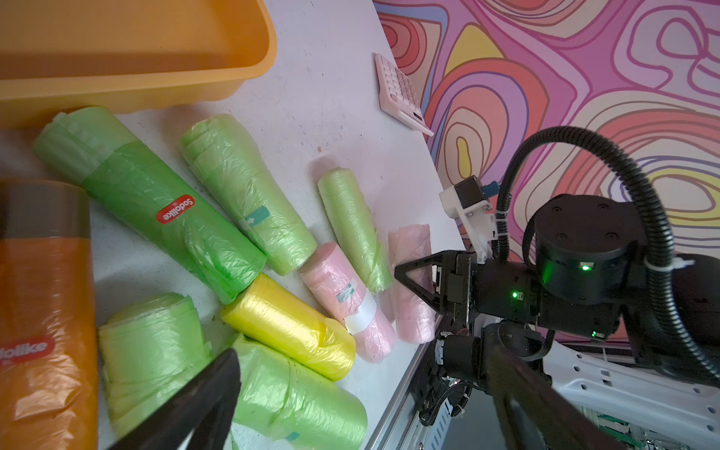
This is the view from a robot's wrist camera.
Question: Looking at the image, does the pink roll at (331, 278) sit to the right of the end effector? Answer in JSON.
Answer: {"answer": false}

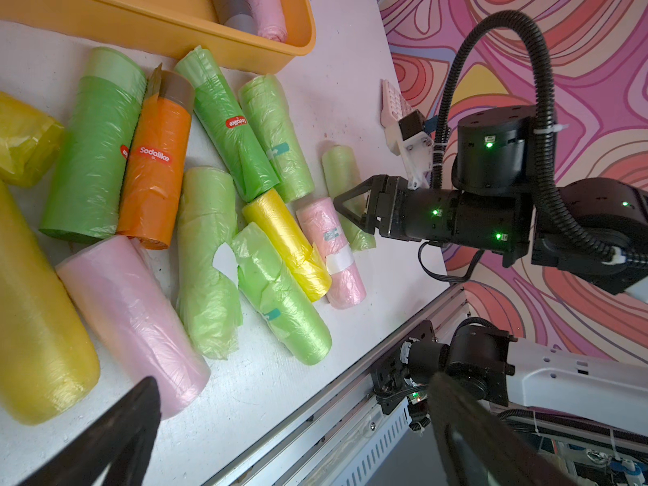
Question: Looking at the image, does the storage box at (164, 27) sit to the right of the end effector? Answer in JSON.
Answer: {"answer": false}

